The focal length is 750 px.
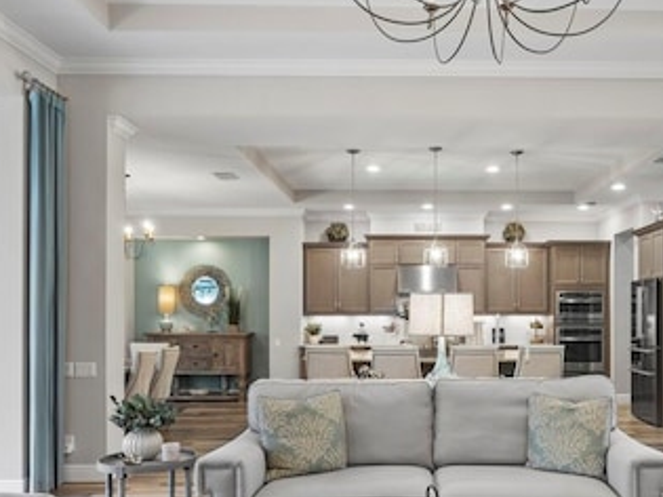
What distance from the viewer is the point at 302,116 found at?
223 inches

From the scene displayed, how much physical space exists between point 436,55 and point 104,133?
249 centimetres

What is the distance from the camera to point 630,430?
7628 mm

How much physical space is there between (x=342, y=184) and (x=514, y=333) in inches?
137

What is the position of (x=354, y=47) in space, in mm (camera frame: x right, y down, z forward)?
(177, -1362, 5251)

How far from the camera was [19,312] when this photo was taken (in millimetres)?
5167

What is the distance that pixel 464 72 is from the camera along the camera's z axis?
5481 millimetres

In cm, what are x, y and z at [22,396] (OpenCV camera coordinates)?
(-200, 98, 514)

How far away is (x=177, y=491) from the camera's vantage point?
526cm

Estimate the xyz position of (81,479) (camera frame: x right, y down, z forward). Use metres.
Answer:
(-1.78, 1.67, 5.55)

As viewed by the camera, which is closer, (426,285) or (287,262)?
(426,285)

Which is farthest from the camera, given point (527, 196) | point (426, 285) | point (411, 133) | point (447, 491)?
point (527, 196)

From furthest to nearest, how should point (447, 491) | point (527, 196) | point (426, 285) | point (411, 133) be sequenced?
point (527, 196) → point (426, 285) → point (411, 133) → point (447, 491)

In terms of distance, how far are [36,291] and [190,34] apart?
1974mm

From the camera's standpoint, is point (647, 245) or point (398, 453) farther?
point (647, 245)

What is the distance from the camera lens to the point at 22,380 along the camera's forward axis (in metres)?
5.15

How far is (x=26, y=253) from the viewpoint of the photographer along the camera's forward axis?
5267 mm

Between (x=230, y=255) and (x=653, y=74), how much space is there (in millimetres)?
8235

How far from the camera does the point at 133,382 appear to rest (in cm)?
744

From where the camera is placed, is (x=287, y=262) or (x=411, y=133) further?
(x=287, y=262)

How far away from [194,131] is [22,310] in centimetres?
195

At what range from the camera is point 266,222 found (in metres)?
11.1

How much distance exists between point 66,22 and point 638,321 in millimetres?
6782
